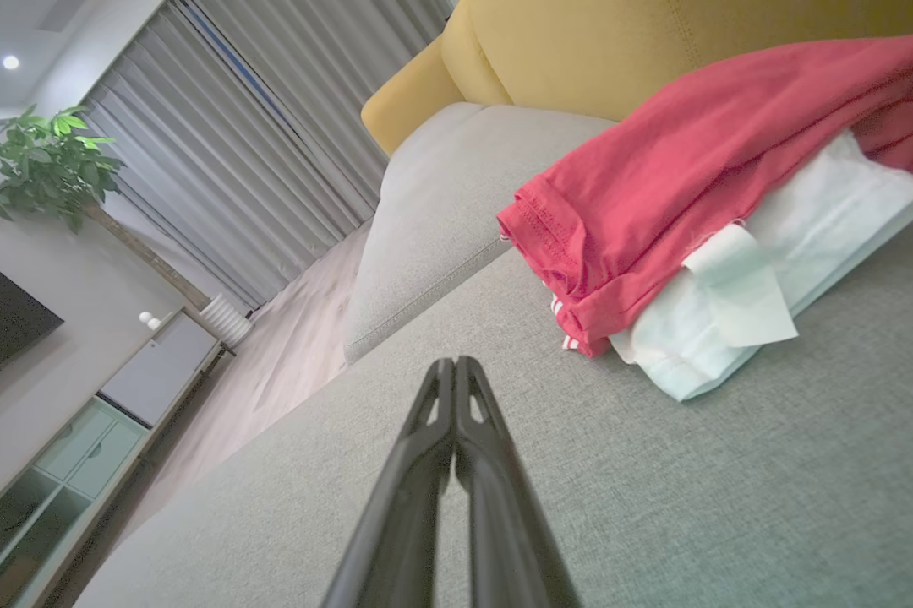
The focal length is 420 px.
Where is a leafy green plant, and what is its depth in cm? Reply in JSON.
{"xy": [49, 165], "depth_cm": 245.5}
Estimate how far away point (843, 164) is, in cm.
16.2
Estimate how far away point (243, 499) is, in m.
0.361
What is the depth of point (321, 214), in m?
3.631
